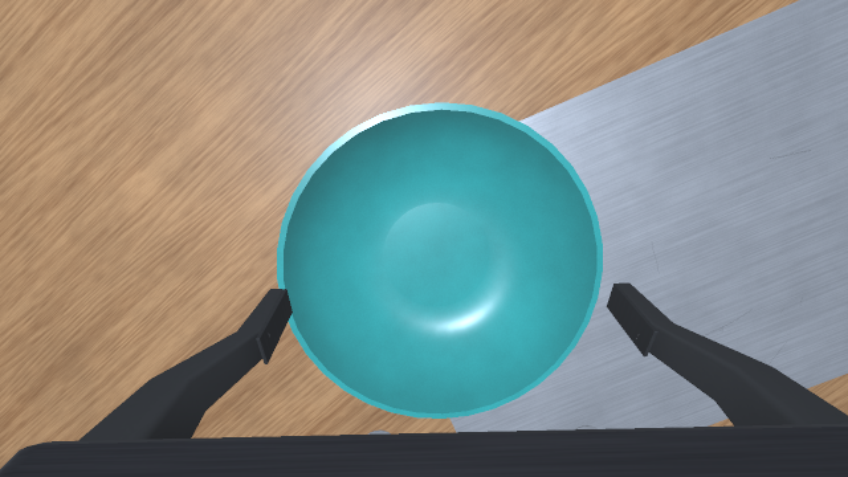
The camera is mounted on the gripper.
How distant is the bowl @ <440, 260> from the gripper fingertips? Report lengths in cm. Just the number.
9.1
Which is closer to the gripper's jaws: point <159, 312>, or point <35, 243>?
point <159, 312>
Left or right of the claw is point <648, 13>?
right
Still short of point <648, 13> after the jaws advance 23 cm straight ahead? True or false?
false
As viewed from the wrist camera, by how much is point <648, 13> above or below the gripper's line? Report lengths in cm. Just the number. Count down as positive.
-8.9
